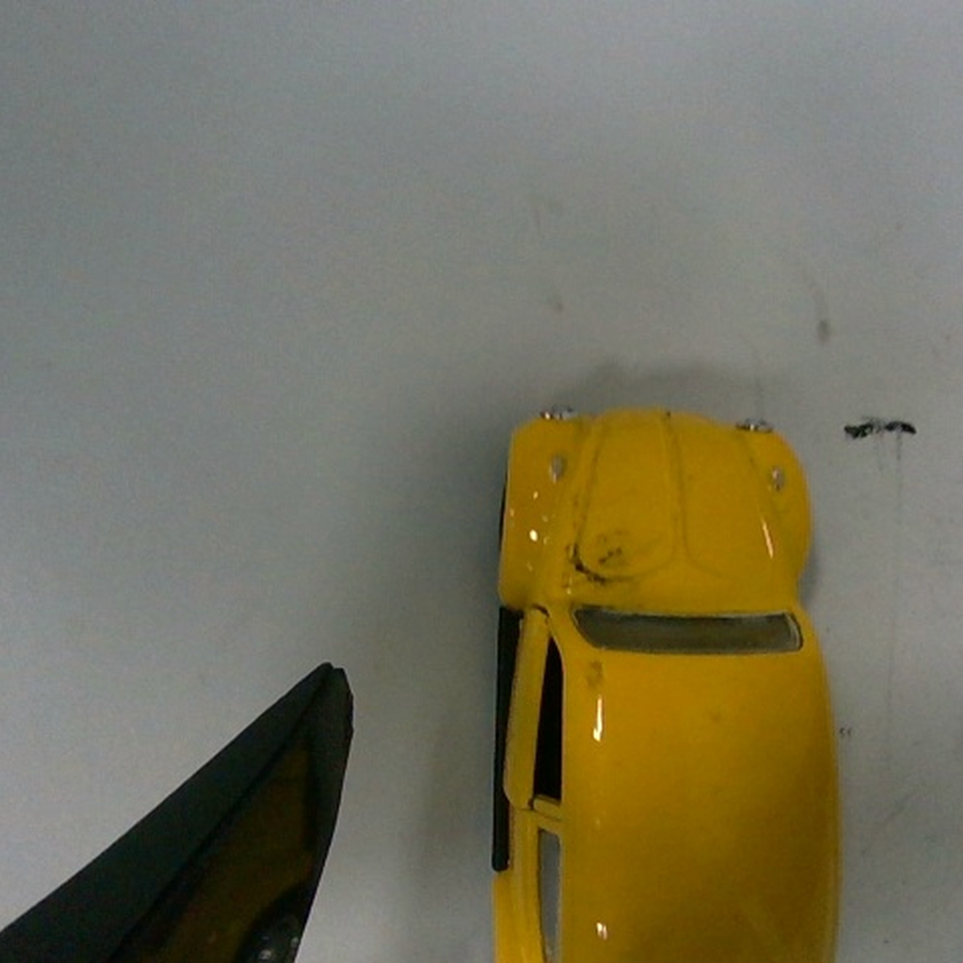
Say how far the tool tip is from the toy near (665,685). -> 6 millimeters
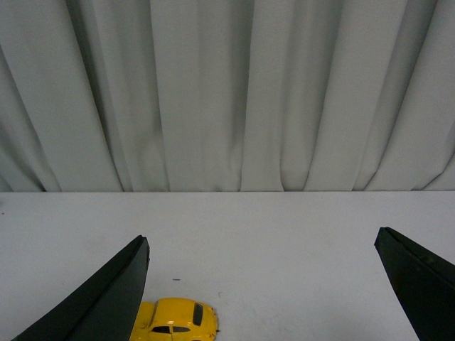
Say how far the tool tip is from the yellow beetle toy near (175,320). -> 243 millimeters
